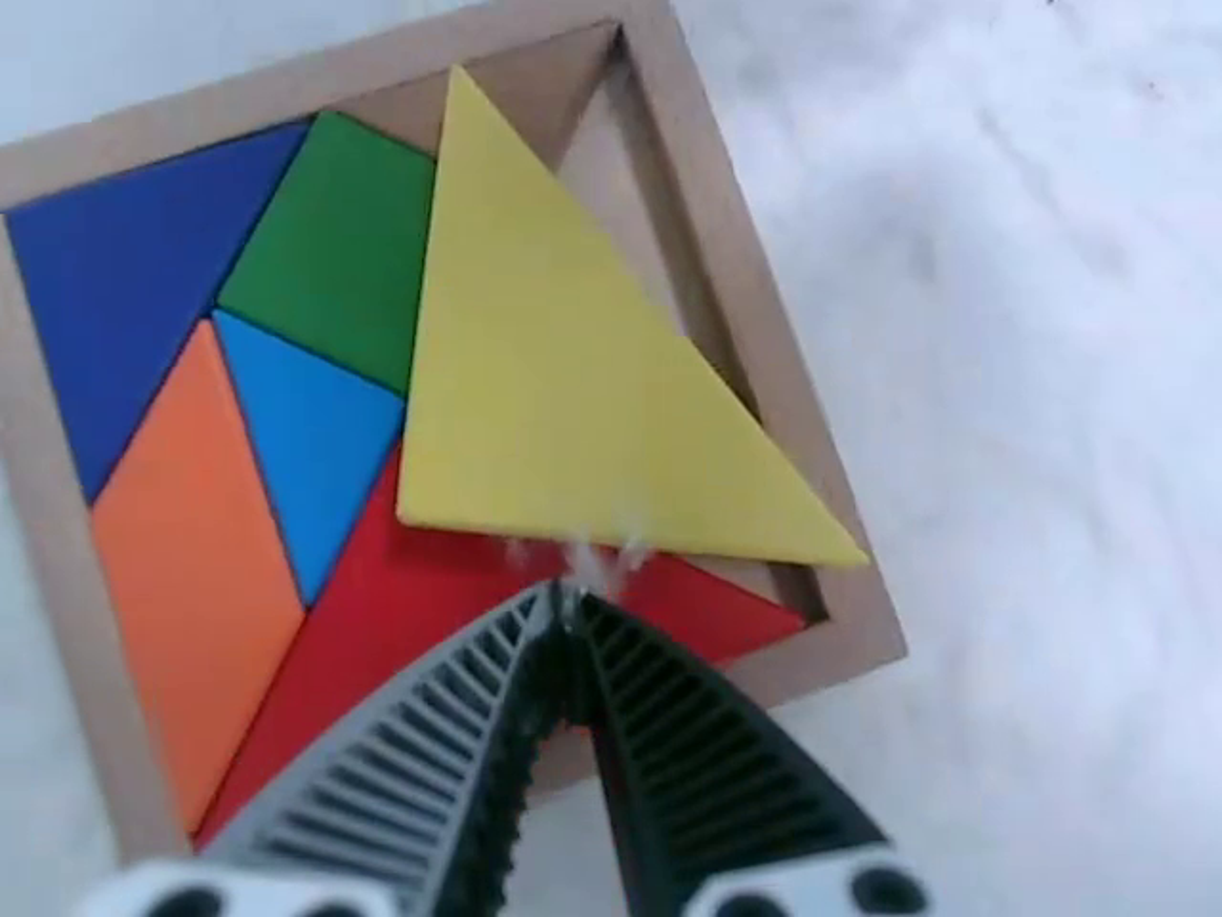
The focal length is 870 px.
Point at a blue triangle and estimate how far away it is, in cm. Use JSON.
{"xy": [319, 425], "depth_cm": 12.0}
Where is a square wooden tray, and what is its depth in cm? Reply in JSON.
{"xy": [596, 81], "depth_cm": 12.8}
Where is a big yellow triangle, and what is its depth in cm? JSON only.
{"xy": [566, 415], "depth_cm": 12.2}
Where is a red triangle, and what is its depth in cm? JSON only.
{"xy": [405, 587], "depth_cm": 12.2}
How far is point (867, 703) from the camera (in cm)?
13.0
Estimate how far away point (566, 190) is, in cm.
12.4
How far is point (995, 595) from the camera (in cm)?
13.1
